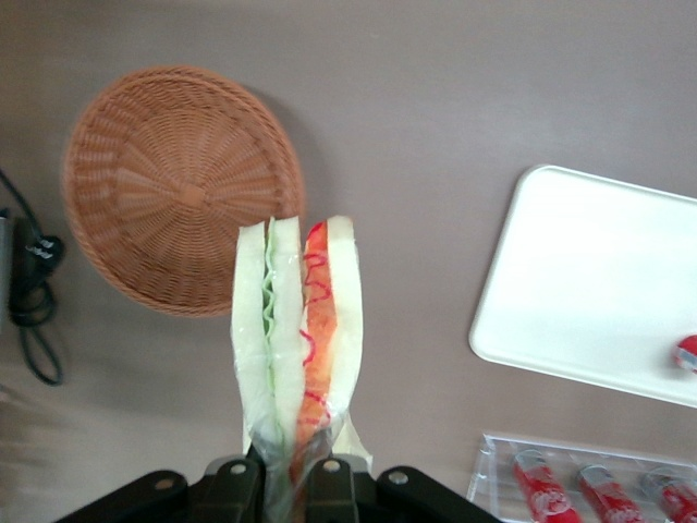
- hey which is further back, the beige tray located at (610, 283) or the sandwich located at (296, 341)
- the beige tray
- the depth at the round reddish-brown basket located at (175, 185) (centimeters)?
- roughly 52.9 cm
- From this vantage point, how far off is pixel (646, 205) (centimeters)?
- roughly 51.9 cm
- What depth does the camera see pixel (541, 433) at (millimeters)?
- roughly 605 mm
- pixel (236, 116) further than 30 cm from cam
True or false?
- true
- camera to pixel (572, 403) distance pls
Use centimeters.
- roughly 59.2 cm
